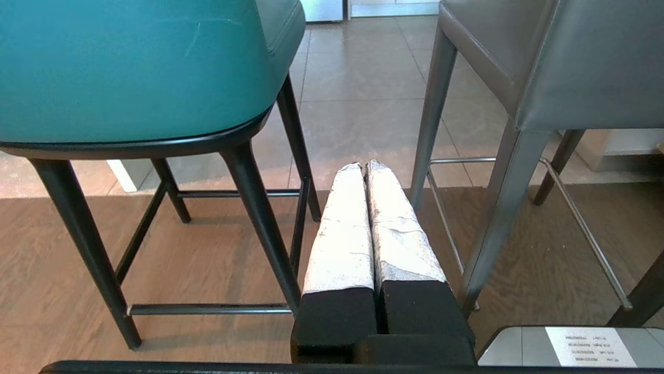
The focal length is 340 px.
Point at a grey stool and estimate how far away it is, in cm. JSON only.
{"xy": [586, 62], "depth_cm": 33.9}
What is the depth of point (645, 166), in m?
1.092
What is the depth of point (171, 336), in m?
0.769
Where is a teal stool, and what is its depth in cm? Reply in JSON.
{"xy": [130, 67], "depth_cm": 29.8}
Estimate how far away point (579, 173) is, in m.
1.113
